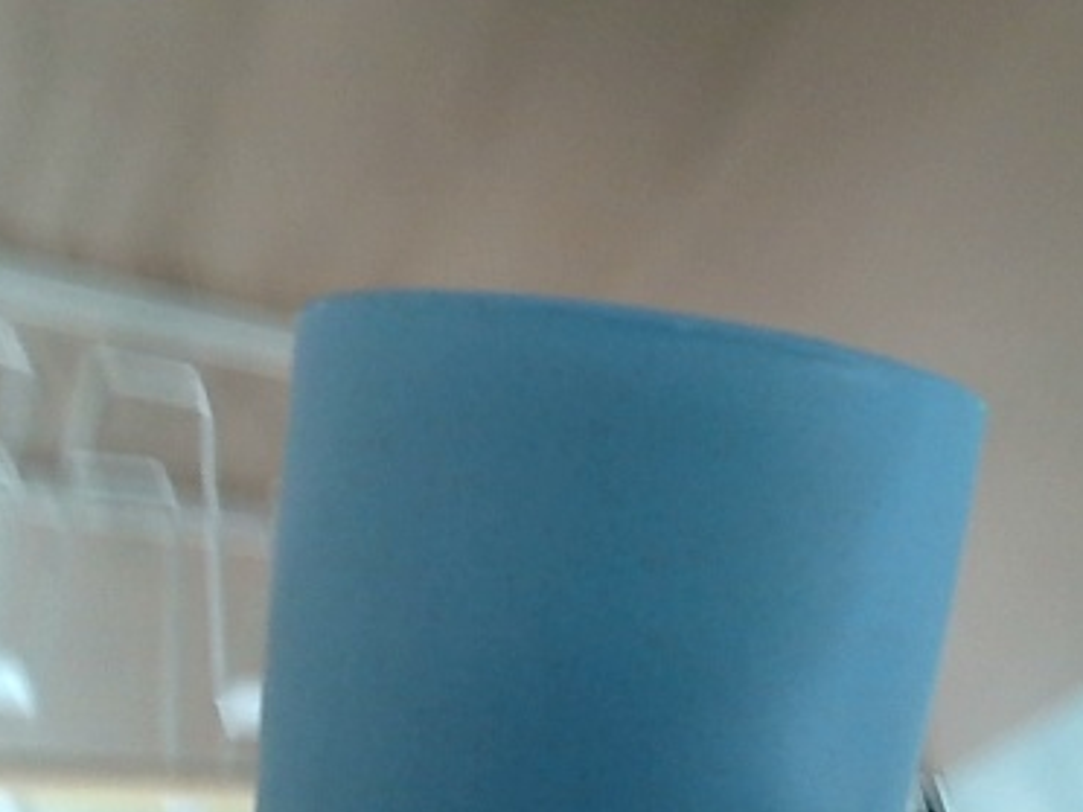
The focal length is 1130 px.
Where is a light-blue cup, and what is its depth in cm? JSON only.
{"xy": [609, 804], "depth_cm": 9.5}
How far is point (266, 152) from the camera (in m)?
0.38
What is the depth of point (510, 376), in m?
0.09
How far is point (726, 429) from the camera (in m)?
0.09
